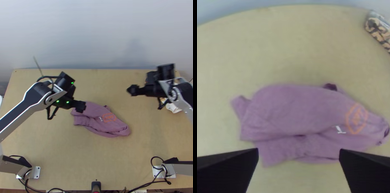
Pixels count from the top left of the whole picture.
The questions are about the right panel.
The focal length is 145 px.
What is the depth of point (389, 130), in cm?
31.7
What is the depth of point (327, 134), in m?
0.285
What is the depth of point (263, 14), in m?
0.344
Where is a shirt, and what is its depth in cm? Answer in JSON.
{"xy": [296, 109], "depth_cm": 27.1}
